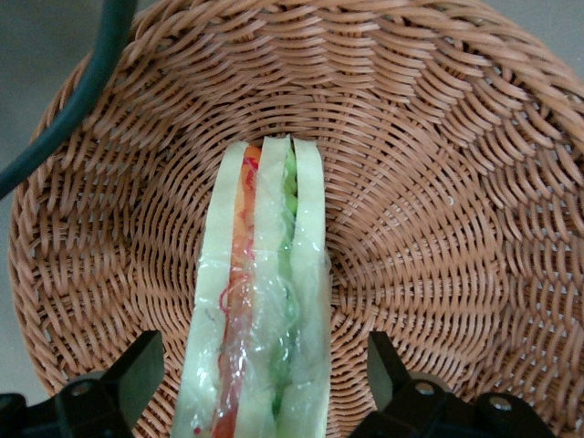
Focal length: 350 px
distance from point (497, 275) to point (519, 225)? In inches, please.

It comes to 1.2 in.

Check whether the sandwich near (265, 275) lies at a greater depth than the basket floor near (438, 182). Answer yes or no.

No

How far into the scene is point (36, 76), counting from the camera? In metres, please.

I'd estimate 0.210 m.

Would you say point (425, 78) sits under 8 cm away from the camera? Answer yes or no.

No

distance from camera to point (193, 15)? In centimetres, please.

The camera is 13.6 cm from point (193, 15).

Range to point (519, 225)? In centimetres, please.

That's 17.1 cm.

